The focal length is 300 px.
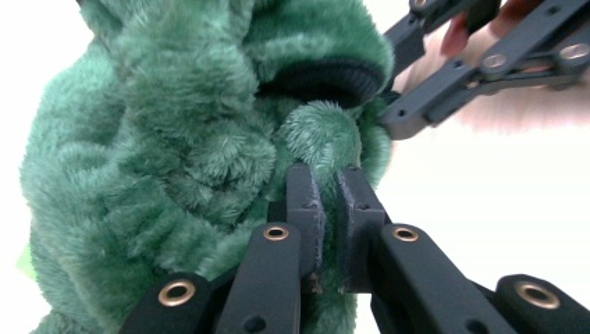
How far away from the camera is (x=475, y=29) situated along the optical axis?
168mm

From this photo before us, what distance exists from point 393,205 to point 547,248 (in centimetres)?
8.1

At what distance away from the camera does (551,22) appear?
105 millimetres

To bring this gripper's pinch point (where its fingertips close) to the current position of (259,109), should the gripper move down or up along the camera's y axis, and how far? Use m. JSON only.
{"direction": "up", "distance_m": 0.029}

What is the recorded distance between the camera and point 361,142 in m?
0.129

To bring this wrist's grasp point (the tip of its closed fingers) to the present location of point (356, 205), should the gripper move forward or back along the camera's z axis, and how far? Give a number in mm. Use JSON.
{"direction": "back", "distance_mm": 37}

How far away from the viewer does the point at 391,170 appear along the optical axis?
5.94 inches

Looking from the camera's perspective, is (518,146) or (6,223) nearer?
(6,223)

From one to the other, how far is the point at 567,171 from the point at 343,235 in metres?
0.170

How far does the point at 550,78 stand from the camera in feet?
0.355

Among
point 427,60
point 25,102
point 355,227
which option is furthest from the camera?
point 427,60

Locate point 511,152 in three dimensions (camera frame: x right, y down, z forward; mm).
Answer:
(123, -8, 170)

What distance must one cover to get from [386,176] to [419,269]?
95 millimetres

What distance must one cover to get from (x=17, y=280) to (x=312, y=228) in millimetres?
108

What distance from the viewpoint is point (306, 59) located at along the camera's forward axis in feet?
0.304

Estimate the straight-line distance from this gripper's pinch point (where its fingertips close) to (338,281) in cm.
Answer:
4.0

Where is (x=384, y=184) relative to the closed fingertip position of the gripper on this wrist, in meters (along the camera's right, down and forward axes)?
(0.034, 0.001, 0.033)

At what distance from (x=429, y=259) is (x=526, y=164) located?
150mm

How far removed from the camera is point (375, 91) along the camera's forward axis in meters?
0.105

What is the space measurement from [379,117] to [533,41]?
0.191ft

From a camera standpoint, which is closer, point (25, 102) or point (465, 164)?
point (25, 102)

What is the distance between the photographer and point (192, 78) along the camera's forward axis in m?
0.084

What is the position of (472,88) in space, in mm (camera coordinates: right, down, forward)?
(71, -32, 121)

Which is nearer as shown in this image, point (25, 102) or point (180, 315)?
point (180, 315)

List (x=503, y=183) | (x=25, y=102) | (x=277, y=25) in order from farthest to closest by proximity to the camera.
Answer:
(x=503, y=183), (x=25, y=102), (x=277, y=25)

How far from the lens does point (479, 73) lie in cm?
11.5

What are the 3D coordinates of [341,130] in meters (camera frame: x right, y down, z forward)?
(0.017, -0.014, 0.113)
